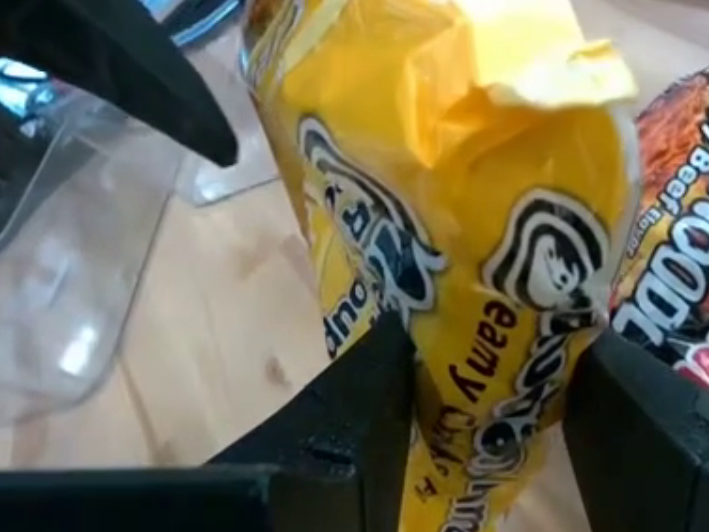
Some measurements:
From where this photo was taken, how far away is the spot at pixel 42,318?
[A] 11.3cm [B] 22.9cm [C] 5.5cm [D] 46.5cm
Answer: [D] 46.5cm
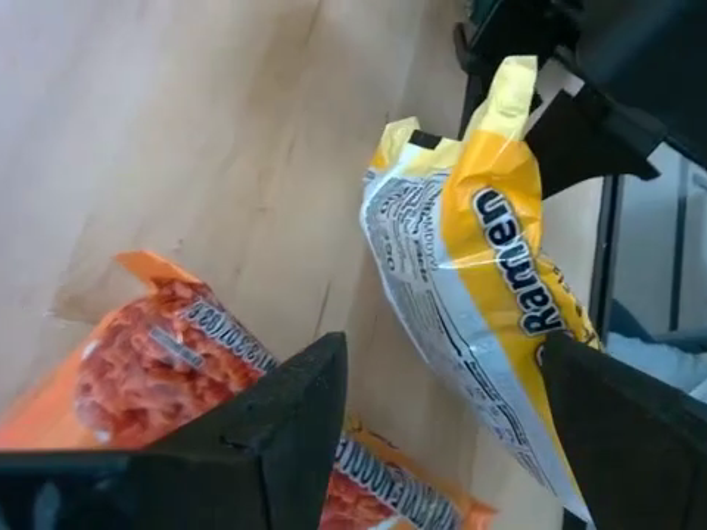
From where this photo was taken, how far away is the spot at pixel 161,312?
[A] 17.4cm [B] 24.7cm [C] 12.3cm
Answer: [C] 12.3cm
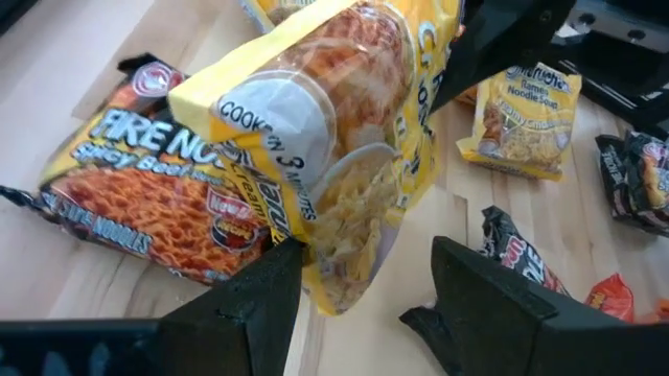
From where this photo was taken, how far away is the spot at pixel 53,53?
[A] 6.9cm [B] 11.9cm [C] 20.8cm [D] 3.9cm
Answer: [C] 20.8cm
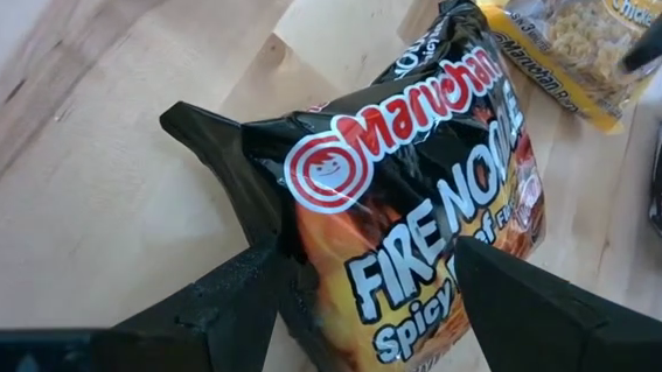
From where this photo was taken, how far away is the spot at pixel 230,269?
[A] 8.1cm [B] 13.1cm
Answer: [A] 8.1cm
